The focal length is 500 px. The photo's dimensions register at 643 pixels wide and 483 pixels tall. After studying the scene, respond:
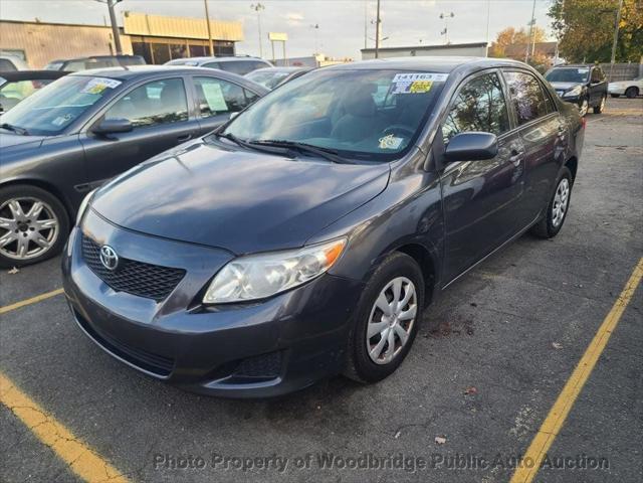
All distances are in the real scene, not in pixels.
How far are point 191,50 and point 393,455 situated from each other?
46.1 meters

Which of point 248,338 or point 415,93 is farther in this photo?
point 415,93

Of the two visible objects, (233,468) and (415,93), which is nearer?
(233,468)

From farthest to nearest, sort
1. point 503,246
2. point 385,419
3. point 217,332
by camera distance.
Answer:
point 503,246
point 385,419
point 217,332

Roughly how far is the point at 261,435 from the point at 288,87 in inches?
104

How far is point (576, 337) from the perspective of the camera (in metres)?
3.21

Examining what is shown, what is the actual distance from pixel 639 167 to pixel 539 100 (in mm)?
5114

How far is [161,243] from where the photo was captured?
230 cm

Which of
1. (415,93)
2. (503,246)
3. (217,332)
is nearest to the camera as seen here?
(217,332)

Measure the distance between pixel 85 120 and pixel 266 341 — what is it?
139 inches

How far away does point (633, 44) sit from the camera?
1437 inches

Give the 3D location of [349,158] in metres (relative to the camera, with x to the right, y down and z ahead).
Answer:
(0.16, -0.48, 2.89)

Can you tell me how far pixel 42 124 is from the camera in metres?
4.72

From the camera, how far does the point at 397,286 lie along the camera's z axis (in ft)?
8.68

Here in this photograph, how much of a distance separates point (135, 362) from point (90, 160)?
2867 millimetres

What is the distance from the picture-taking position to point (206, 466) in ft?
7.32

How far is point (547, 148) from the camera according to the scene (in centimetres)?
420

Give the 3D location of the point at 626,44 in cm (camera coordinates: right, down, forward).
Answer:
(2220, -1430, 3631)

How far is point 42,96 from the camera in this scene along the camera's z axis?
5176mm

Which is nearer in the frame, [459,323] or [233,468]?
[233,468]

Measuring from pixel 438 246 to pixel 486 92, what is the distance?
135cm

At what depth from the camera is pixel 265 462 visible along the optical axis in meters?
2.24

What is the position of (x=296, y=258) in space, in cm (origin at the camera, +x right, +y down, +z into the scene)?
(-11, 7, 218)
